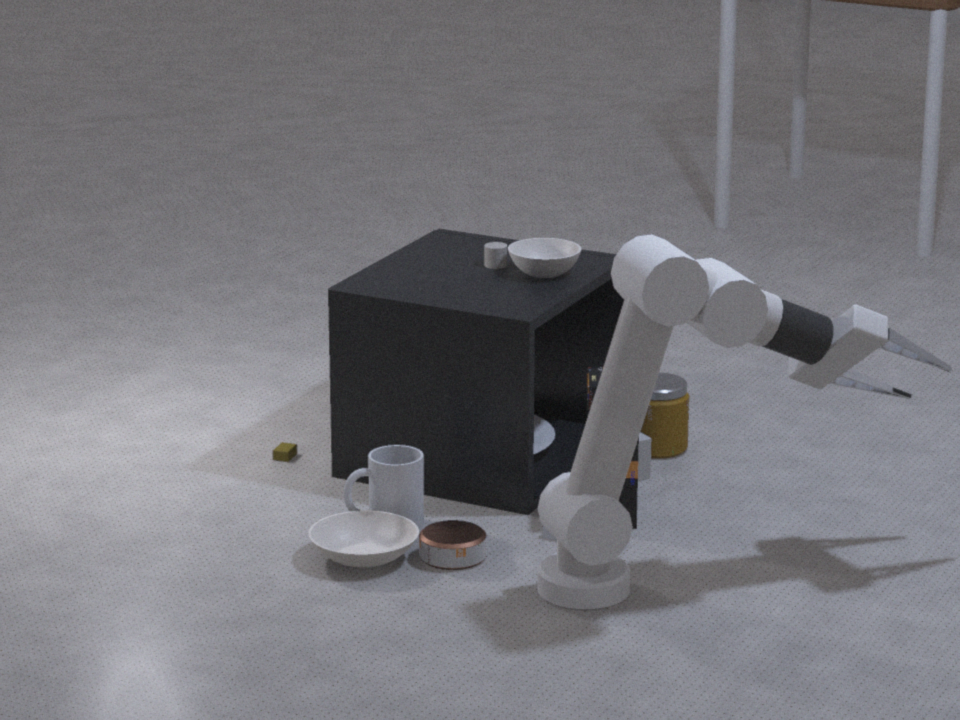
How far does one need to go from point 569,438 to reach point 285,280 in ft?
2.939

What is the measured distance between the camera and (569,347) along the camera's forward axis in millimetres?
3611

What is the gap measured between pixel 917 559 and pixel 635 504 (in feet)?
1.197

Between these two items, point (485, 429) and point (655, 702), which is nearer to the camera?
point (655, 702)

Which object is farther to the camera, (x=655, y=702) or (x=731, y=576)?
(x=731, y=576)

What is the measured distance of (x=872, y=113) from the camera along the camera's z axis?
541.3cm

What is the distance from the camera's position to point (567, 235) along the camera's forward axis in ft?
14.985

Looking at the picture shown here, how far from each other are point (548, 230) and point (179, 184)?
0.760 m

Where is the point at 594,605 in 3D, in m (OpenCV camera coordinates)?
(0.138, 0.295, 3.080)

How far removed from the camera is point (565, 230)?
4597 millimetres

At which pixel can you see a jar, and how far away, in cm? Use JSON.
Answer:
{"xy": [668, 417], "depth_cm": 352.7}

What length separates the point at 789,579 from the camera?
3.171 meters

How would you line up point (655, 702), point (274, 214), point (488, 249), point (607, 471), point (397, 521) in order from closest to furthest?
point (655, 702), point (607, 471), point (397, 521), point (488, 249), point (274, 214)

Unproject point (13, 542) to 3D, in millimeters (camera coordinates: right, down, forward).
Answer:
(-597, 233, 3279)

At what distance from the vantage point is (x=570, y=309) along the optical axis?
359.2 cm

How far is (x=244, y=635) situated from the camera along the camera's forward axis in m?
3.021

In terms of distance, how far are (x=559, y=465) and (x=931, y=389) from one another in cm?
65.9

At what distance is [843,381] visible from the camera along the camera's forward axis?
3227 mm
